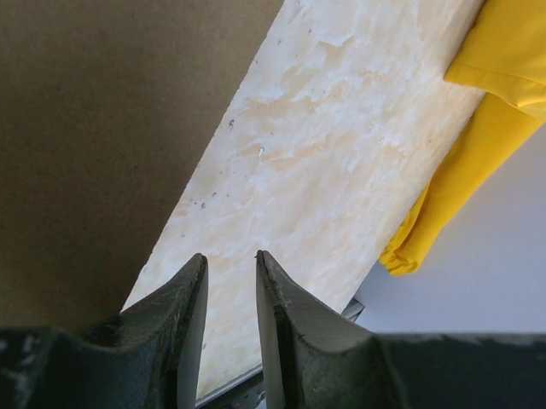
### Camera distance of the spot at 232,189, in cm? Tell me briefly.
Seen from the camera, the spot at 232,189 lies at a depth of 18.7 cm.

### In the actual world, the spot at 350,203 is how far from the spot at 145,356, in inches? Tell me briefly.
Going straight from the spot at 350,203 to the spot at 145,356 covers 10.7 in.

